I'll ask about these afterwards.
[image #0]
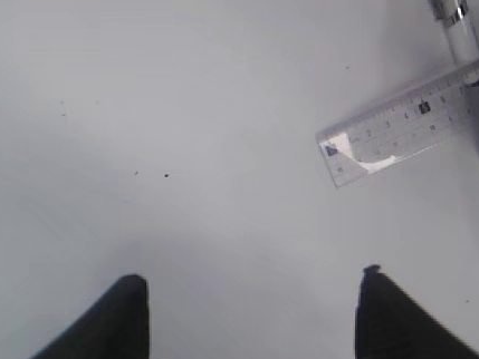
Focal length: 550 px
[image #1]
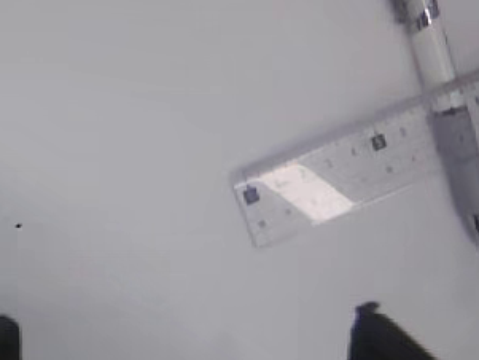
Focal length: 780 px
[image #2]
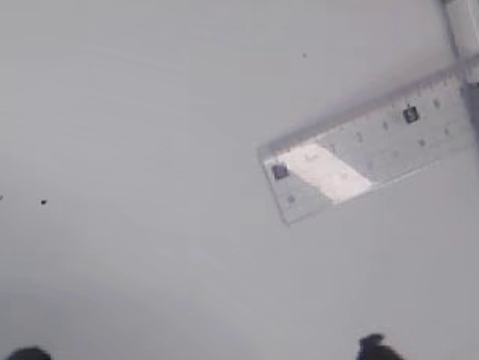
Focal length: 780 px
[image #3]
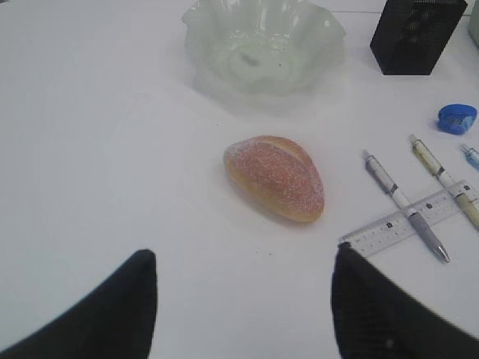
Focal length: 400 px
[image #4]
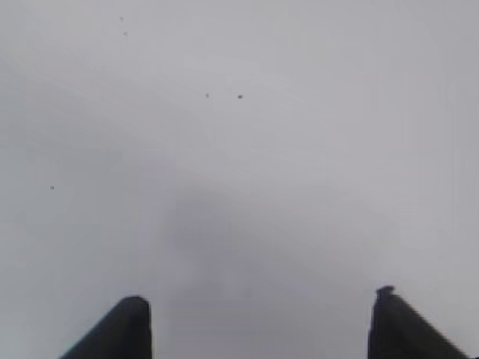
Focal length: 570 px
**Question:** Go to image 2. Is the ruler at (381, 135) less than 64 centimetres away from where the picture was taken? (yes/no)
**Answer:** yes

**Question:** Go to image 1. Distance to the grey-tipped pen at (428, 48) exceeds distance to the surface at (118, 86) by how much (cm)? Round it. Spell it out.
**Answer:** four centimetres

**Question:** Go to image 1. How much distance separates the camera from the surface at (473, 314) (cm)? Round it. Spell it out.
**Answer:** thirty centimetres

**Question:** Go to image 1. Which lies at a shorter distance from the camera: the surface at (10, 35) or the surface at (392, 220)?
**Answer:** the surface at (10, 35)

